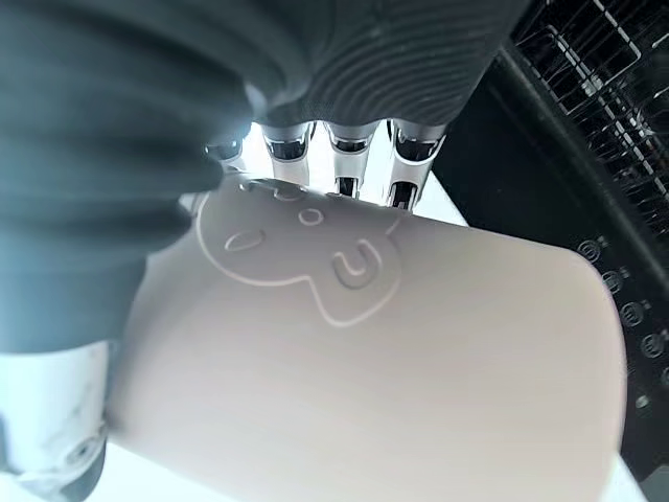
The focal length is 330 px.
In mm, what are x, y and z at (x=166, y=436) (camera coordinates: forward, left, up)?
(76, 35, -38)

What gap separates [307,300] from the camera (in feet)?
0.260

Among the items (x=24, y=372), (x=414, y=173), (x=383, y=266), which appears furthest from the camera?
(x=414, y=173)

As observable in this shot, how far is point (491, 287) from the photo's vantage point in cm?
7.9

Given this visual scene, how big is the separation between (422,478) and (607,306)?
58 millimetres

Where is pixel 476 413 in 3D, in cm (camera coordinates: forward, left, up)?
(7.0, -3.3, -3.0)

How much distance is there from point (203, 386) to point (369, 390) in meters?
0.037

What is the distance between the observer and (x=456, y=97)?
0.255ft

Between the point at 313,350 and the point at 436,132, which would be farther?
the point at 436,132

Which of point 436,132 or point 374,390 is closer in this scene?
point 374,390

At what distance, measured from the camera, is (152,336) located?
80mm

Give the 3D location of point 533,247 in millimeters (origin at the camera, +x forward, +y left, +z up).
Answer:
(83, -54, 6)

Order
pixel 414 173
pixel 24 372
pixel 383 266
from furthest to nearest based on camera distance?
pixel 414 173 > pixel 383 266 > pixel 24 372

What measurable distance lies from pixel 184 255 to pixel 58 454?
50 millimetres

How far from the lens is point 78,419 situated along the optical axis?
7.0cm

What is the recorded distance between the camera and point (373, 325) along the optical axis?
3.01 inches

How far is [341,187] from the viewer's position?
0.155m

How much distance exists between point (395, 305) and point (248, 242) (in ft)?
0.134

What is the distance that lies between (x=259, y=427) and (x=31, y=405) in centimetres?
4.4

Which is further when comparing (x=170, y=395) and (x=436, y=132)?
(x=436, y=132)

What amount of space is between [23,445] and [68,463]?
1.1 cm

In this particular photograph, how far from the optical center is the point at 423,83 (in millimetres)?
74

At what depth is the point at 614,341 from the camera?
2.87 inches
